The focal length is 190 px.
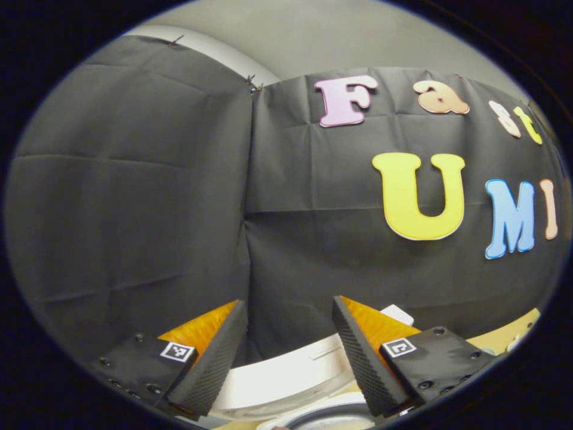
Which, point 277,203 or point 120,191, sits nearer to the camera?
point 120,191

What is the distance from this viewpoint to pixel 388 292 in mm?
560

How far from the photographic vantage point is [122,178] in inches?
15.76

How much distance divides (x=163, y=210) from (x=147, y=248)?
152 millimetres

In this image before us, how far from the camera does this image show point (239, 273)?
0.79 metres

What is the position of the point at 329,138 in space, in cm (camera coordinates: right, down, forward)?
(18.7, -37.5, 74.6)

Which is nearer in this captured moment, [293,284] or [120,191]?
[120,191]

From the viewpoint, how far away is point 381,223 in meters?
0.61

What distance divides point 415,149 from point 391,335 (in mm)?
746

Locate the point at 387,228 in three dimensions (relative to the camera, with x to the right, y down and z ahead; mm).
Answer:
(351, 52, 595)

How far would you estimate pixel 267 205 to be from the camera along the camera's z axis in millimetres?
835

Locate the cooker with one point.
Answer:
(283,376)

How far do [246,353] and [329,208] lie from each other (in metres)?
0.94

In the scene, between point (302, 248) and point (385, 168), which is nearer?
point (385, 168)

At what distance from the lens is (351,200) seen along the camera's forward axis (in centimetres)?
66.9

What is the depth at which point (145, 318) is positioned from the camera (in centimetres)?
40.6

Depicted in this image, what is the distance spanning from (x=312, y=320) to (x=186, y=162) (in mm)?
863

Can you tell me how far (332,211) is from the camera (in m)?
0.70
